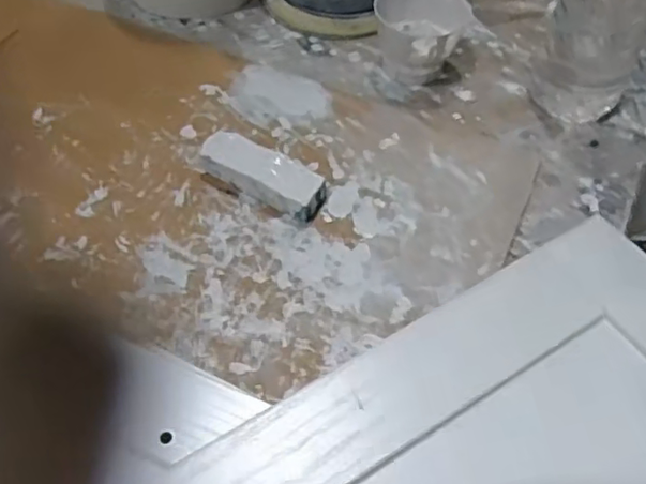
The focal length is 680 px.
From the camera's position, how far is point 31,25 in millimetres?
509

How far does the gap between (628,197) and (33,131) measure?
0.38 metres

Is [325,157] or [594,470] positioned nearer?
[594,470]

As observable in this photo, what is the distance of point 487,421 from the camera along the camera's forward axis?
10.39 inches

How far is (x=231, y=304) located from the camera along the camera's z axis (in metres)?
0.36

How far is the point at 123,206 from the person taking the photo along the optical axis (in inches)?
15.59

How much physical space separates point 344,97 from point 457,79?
0.09m

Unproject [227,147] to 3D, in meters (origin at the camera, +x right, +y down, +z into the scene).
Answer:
(-0.057, -0.057, 0.404)

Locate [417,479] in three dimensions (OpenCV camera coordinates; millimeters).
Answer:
(34, 86, 249)

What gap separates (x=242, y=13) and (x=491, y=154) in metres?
0.23

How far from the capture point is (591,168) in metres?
0.44

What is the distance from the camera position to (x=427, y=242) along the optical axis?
390 millimetres

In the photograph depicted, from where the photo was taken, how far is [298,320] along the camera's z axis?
355mm

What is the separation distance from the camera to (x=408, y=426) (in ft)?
0.85

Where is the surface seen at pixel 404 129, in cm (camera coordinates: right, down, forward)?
(5.4, -7.5, 45.1)

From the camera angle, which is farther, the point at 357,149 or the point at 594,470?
the point at 357,149

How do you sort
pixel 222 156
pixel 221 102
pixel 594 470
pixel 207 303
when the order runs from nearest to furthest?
pixel 594 470 → pixel 207 303 → pixel 222 156 → pixel 221 102

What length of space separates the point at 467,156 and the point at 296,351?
0.586ft

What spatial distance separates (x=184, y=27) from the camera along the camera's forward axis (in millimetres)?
516

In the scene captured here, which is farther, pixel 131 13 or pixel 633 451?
pixel 131 13

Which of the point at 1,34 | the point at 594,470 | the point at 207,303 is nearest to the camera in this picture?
the point at 594,470

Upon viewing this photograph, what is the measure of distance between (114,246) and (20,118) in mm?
132

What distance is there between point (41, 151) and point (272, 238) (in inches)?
6.33
